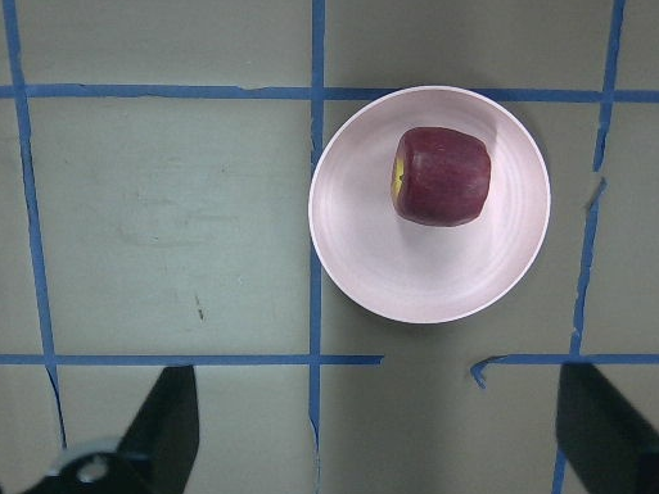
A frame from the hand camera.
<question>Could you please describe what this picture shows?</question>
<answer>A dark red, rounded object rests on a pale pink dish, on a greyish surface marked with a grid of blue tape, with dark gripper fingers at the bottom edge.</answer>
<question>Where along the depth axis is pixel (294, 149), counting from the camera? I need it in cm.</question>
<answer>~50.1cm</answer>
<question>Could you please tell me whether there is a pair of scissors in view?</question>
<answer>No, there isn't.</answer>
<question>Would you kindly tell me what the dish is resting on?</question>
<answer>The dish is on a greyish surface marked with blue tape.</answer>
<question>What's the camera depth reading for pixel (407, 118)? I need it in cm.</question>
<answer>~48.8cm</answer>
<question>Estimate the distance from the camera to the apple @ (441, 176). I need it in cm.</question>
<answer>~42.8cm</answer>
